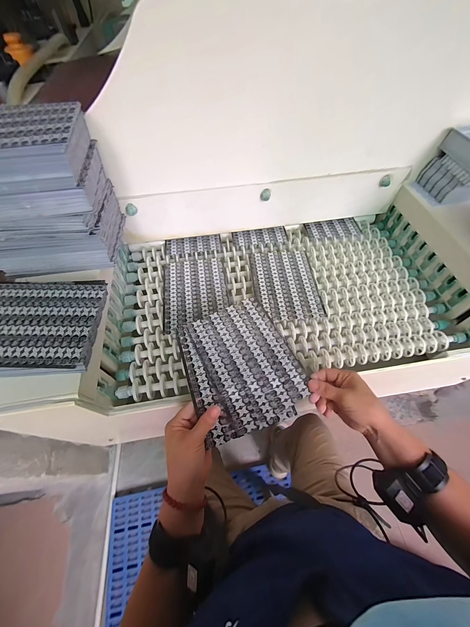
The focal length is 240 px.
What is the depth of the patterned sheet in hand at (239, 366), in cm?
40.3
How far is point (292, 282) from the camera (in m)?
0.553
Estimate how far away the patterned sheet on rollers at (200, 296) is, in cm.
54.5
